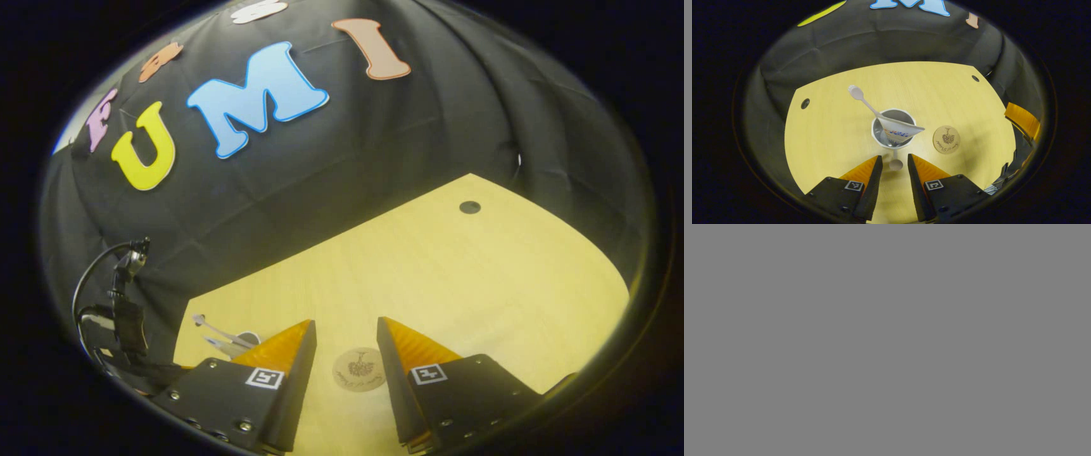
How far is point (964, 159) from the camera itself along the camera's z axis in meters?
0.202

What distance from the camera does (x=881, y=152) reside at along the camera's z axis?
22.2 centimetres

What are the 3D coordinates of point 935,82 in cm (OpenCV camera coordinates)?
(15.8, -13.4, 32.4)

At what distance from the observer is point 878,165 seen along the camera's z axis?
4.35 inches

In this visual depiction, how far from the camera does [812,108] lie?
0.916 ft

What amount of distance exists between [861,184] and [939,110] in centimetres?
27.9

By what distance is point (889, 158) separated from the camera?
0.216 meters

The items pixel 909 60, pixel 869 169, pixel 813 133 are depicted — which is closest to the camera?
pixel 869 169

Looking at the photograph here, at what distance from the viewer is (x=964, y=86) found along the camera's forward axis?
31.7 cm

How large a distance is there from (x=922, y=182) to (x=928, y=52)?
2.020 feet

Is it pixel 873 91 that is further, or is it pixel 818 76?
pixel 818 76

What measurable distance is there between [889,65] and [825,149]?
41.7 cm

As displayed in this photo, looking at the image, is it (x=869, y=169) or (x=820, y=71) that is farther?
(x=820, y=71)

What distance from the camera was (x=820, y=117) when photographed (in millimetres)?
263

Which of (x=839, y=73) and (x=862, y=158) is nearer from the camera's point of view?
(x=862, y=158)

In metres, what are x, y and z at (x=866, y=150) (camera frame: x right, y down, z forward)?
(-0.063, 0.100, 0.224)

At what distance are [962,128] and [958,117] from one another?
40mm

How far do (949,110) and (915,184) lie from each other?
269mm

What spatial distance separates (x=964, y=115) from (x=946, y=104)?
0.244 feet

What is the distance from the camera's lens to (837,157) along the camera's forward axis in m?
0.210

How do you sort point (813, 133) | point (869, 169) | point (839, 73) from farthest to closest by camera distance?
point (839, 73) → point (813, 133) → point (869, 169)

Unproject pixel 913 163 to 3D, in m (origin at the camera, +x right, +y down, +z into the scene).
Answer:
(0.027, 0.071, 0.109)

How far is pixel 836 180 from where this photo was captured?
6.0cm
